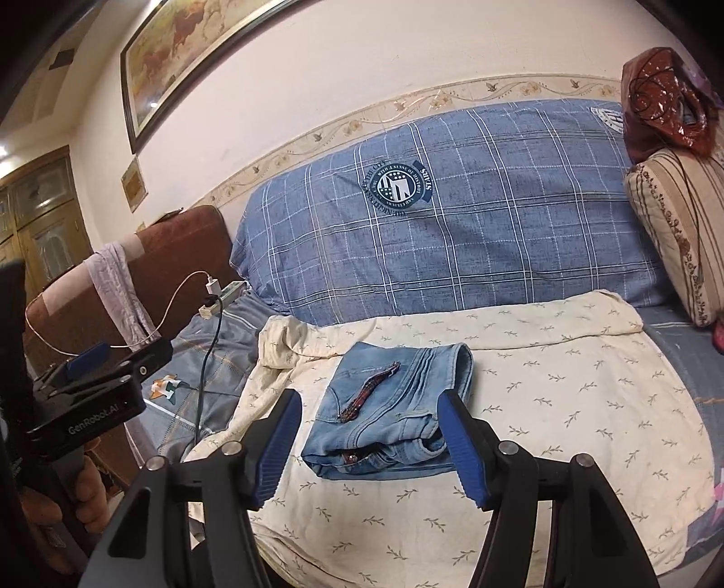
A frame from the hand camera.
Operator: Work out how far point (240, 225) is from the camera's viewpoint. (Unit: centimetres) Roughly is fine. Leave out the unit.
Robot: 82
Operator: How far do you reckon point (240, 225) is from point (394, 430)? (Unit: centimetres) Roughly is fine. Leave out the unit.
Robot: 83
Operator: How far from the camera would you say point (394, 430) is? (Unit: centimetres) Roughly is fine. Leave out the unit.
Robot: 28
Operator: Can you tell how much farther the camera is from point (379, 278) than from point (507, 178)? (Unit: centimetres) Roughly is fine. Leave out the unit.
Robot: 16
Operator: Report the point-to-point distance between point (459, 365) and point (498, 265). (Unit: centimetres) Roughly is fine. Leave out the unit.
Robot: 27
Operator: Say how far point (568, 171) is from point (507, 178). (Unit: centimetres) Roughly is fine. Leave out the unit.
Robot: 15
